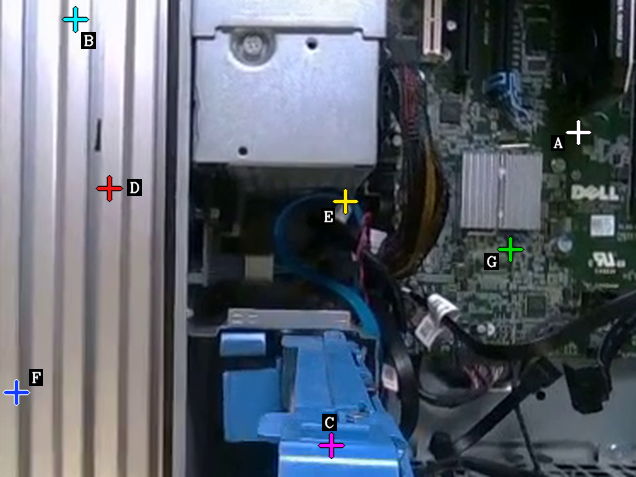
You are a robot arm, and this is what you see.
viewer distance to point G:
38.3 cm.
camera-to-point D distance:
39.3 cm.
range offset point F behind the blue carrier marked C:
26.5 cm.
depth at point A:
38.7 cm.
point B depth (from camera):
39.8 cm.
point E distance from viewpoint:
29.8 cm.
